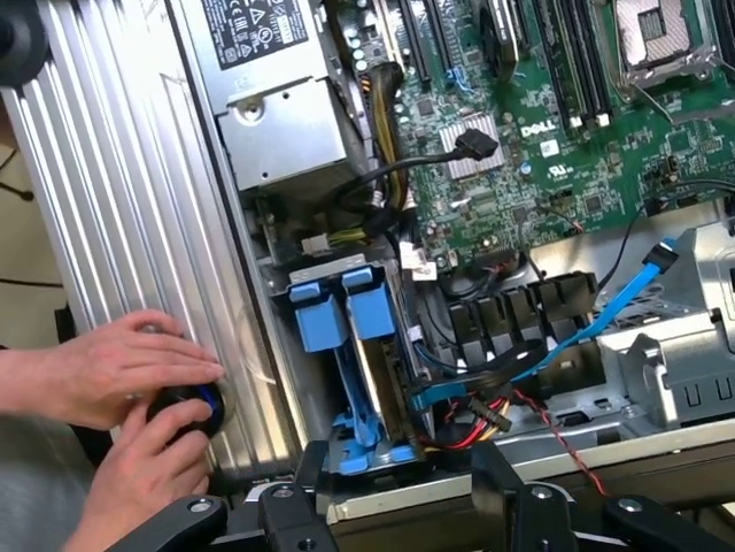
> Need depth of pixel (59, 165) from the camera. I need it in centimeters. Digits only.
45
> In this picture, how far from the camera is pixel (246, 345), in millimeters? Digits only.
441
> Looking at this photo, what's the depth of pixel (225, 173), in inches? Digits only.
10
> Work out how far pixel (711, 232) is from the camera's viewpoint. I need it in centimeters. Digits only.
29
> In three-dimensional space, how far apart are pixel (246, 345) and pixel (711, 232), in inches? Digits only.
15
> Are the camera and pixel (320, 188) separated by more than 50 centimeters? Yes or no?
No.
